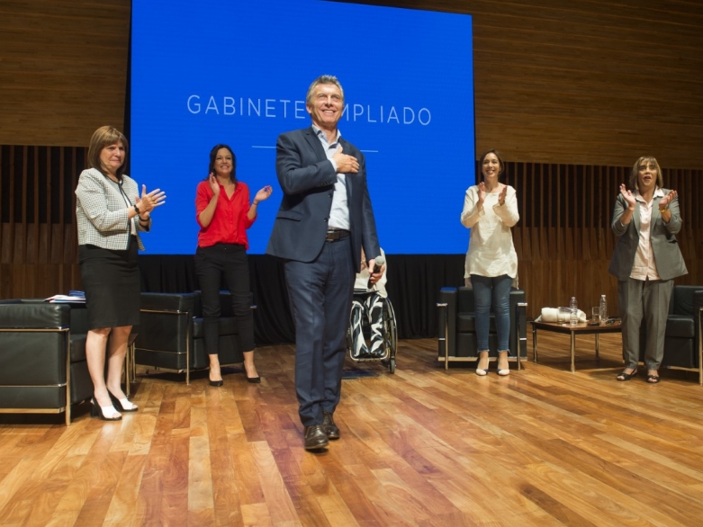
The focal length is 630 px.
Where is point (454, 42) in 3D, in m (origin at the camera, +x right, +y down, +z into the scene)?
(1.03, -2.22, 6.38)

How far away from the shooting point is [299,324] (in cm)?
261

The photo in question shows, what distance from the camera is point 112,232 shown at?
3.07m

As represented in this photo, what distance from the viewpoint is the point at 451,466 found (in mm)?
2367

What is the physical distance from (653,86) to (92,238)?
24.5 ft

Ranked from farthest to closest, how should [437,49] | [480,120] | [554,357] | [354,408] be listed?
[480,120], [437,49], [554,357], [354,408]

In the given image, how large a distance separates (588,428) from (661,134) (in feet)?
21.8

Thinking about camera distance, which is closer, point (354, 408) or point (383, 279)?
point (354, 408)

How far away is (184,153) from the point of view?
18.4 feet

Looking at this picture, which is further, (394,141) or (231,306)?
(394,141)

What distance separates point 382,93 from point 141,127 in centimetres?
226

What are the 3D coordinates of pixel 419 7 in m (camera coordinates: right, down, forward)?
(0.77, -2.88, 7.13)

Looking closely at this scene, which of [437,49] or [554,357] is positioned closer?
[554,357]

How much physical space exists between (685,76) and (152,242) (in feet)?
22.7

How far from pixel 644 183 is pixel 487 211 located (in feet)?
3.31

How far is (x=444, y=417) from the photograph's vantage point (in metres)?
3.19

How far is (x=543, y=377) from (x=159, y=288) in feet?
11.5

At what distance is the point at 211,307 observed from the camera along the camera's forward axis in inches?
164

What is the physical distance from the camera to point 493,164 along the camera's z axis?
14.1 ft

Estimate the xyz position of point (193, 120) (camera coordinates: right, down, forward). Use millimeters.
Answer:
(-1419, -1277, 5643)

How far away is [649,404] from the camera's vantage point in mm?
3460

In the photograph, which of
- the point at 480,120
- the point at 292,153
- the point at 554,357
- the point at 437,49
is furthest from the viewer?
the point at 480,120

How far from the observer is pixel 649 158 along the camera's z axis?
414 cm
